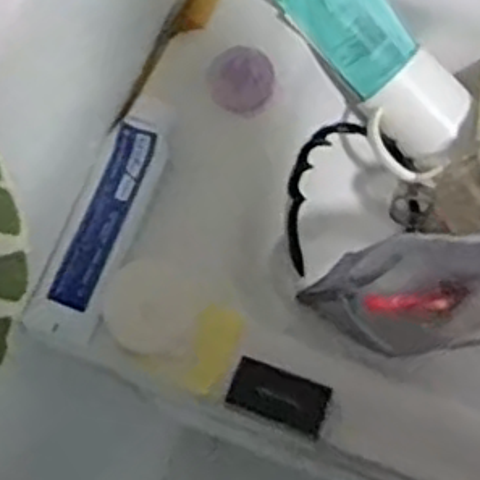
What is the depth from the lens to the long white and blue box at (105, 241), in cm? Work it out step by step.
Edges: (158, 107), (54, 342)
Real size across the view ≈ 19.5 cm
Size in pixels = √((158 − 54)² + (342 − 107)²) = 257 px
Focal length ≈ 930 px
Distance = focal length × real size ÷ size in pixels = 930 × 19.5 ÷ 257 = 70.6 cm
